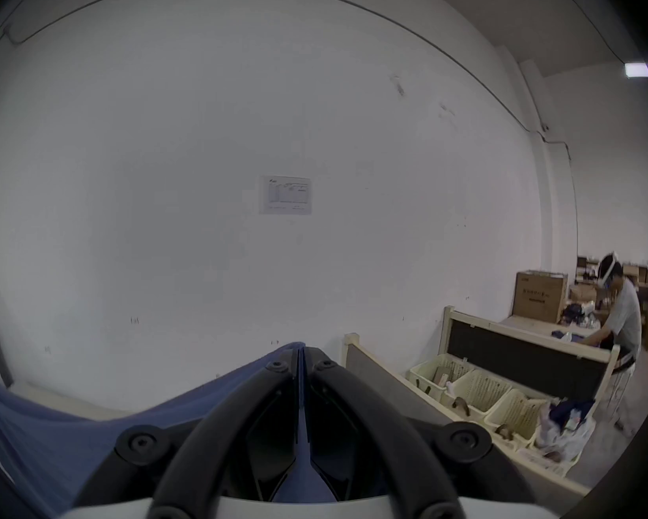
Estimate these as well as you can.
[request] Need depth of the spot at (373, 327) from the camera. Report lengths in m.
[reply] 1.140 meters
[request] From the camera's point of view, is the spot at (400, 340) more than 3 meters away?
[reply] No
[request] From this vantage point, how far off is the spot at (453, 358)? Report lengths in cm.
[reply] 130.8 centimeters
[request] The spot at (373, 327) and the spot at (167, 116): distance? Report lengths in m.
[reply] 1.419 meters
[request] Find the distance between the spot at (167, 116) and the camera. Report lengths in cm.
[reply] 65.9 centimeters
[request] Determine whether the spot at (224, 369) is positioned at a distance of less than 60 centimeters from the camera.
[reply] No
